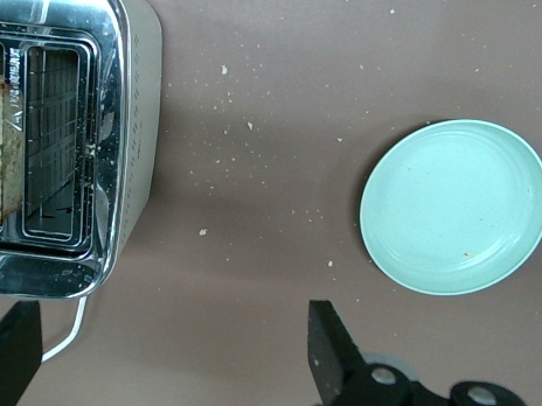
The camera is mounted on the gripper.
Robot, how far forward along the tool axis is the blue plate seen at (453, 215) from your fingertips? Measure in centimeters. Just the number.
33.3

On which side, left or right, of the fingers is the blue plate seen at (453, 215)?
right

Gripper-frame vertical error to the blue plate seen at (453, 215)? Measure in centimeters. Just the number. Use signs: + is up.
-5.2

